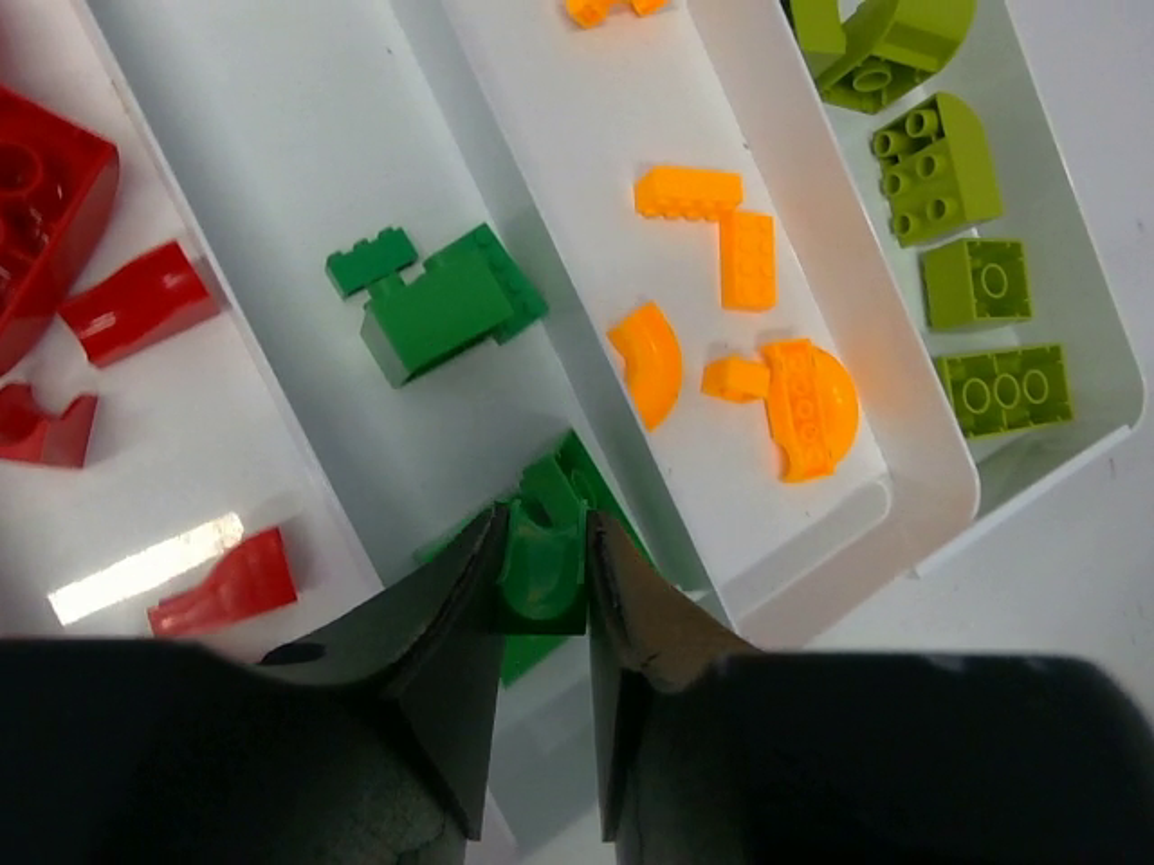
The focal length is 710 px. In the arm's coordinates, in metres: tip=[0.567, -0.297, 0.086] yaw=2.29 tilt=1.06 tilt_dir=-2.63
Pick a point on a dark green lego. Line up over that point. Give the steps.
Dark green lego: pixel (541, 563)
Spot straight below the gripper: (546, 520)
Gap right in the image ≈ -0.005 m
Gap up in the image ≈ -0.009 m
Image right, in the arm's axes = (cos(yaw), sin(yaw)) = (cos(2.29), sin(2.29)) = (-0.659, 0.752)
Image up, in the arm's axes = (-sin(yaw), cos(yaw)) = (-0.752, -0.659)
Move = gap right * image right + gap up * image up = -0.005 * (-0.659, 0.752) + (-0.009) * (-0.752, -0.659) = (0.010, 0.002) m
Goal = tip + move = (0.567, -0.297) + (0.010, 0.002) = (0.577, -0.295) m
Distance to move = sqrt(0.010^2 + 0.002^2) = 0.010 m
Lined up before the move (within 0.02 m)? 0.010 < 0.02, so yes
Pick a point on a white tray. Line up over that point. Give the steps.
White tray: pixel (942, 505)
Spot straight below the gripper: (546, 520)
Gap right in the image ≈ 0.157 m
Gap up in the image ≈ 0.009 m
Image right, in the arm's axes = (cos(yaw), sin(yaw)) = (cos(2.29), sin(2.29)) = (-0.659, 0.752)
Image up, in the arm's axes = (-sin(yaw), cos(yaw)) = (-0.752, -0.659)
Move = gap right * image right + gap up * image up = 0.157 * (-0.659, 0.752) + 0.009 * (-0.752, -0.659) = (-0.110, 0.112) m
Goal = tip + move = (0.567, -0.297) + (-0.110, 0.112) = (0.457, -0.185) m
Distance to move = sqrt((-0.110)^2 + 0.112^2) = 0.157 m
Lined up before the move (within 0.02 m)? 0.157 >= 0.02, so no
